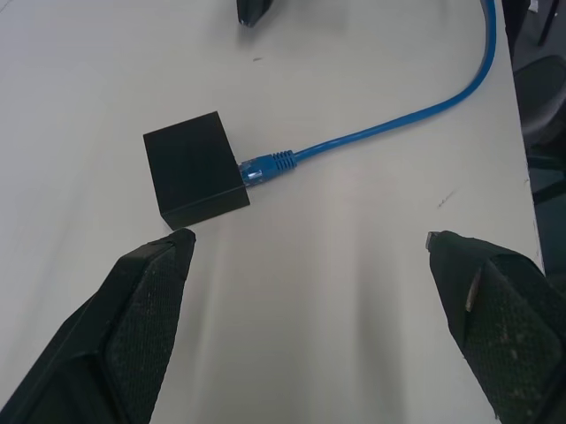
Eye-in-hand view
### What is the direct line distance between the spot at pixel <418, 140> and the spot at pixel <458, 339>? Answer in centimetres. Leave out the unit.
14.7

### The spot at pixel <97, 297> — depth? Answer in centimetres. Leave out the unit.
6.6

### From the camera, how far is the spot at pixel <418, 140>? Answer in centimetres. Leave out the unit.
20.4

